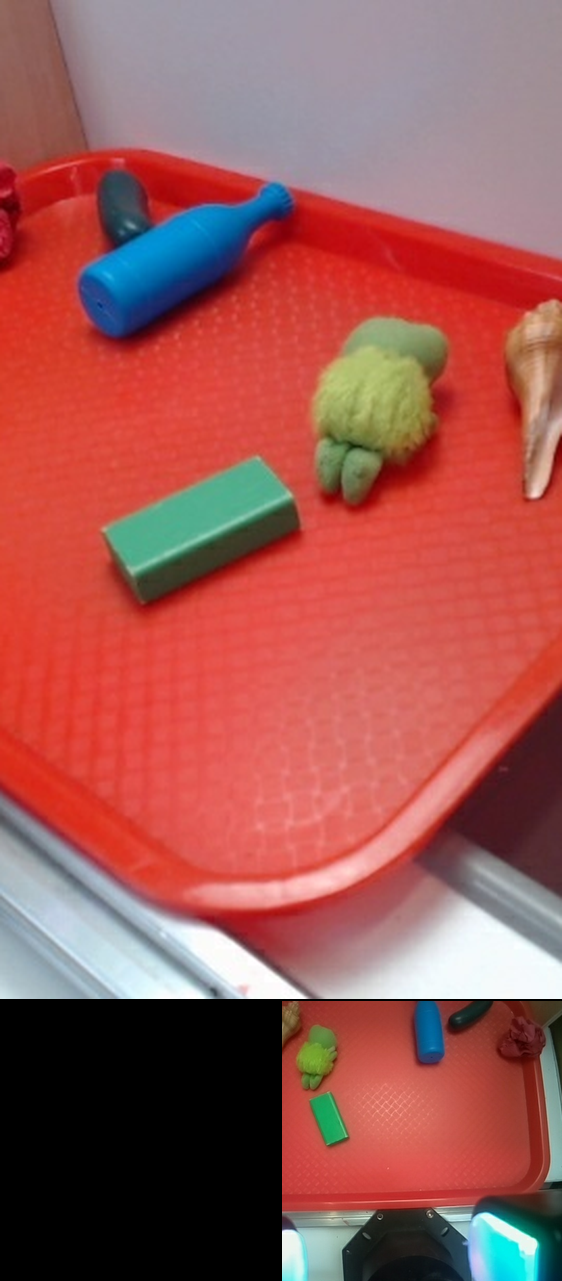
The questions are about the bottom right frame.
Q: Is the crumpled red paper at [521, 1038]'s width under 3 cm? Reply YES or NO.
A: NO
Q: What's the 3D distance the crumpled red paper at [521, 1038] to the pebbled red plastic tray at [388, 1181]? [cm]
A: approximately 24.0 cm
